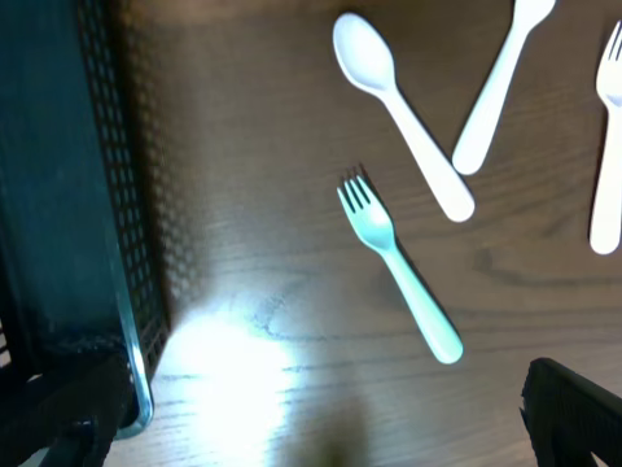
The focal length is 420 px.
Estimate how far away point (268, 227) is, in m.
0.298
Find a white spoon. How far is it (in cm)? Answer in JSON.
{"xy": [362, 52], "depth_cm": 27.4}
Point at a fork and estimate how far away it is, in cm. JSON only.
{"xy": [371, 221], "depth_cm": 29.6}
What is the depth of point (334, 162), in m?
0.293
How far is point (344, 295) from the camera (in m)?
0.309
